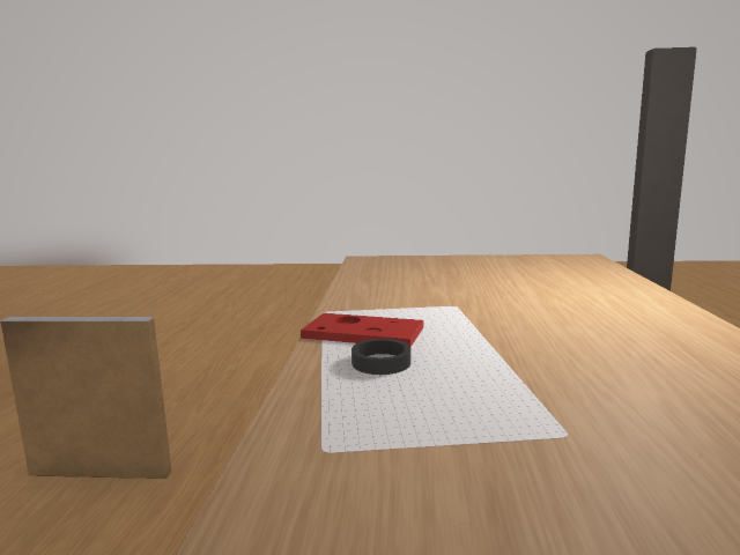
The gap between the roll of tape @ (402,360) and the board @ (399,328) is 1.2 in.
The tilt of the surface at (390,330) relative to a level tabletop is 0°.
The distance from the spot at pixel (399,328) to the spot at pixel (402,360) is 6.0 in.
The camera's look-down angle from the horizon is 13°.
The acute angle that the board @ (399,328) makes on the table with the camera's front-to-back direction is 72°.
